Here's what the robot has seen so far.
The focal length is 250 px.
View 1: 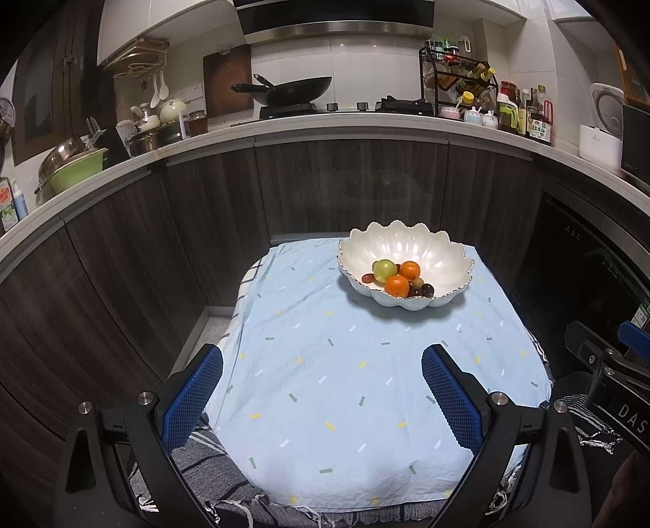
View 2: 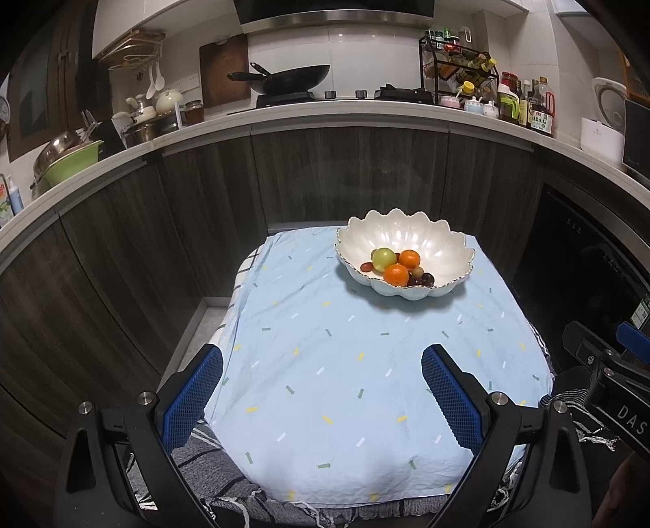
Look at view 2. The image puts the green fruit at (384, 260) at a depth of 18.6 in.
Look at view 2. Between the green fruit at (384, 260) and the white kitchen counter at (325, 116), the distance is 17.8 in.
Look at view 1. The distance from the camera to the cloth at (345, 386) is 13.1 in.
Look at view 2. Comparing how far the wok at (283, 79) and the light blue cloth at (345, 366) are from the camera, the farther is the wok.
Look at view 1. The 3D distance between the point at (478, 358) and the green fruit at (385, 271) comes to 9.6 in.
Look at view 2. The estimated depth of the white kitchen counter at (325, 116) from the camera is 23.6 in.
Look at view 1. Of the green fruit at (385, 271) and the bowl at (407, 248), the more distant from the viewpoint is the bowl.
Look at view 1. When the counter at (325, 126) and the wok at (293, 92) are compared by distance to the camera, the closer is the counter.
